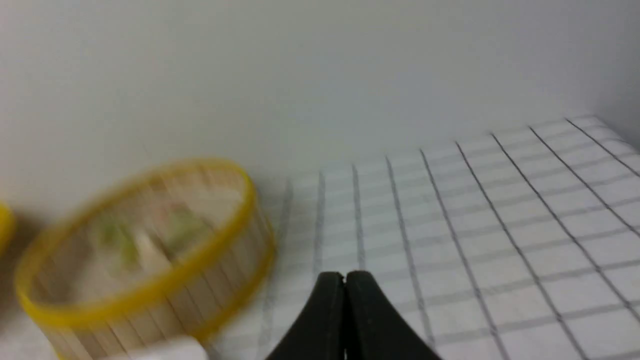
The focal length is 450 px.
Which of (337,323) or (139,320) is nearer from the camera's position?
(337,323)

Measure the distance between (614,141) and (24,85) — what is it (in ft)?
2.348

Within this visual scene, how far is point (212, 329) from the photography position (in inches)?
16.81

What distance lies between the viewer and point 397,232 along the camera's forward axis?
1.543 feet

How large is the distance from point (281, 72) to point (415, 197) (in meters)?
0.227

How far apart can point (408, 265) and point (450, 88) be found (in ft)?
0.848

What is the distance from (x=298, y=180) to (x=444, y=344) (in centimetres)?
36.0

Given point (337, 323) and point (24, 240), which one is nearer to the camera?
point (337, 323)

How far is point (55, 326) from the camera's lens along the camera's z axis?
39.9 cm

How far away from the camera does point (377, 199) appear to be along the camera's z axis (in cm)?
53.8

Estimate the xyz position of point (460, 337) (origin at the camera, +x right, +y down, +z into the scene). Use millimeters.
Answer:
(96, 110, 334)

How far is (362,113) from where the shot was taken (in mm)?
591

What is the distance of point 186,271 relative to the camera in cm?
40.8

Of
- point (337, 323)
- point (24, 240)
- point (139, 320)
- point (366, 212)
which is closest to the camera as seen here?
point (337, 323)

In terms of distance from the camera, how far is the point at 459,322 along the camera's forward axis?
347 millimetres

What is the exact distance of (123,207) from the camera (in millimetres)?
594

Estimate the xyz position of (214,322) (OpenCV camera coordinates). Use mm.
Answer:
(-108, 127, 428)

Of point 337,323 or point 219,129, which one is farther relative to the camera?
point 219,129

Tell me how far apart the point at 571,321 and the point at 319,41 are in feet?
1.294

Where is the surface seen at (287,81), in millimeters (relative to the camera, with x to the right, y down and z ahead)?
(-53, -134, 572)

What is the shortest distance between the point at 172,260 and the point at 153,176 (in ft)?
0.517

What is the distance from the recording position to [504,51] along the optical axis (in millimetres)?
543

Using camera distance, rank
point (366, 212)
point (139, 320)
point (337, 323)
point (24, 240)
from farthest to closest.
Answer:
point (24, 240) > point (366, 212) > point (139, 320) > point (337, 323)
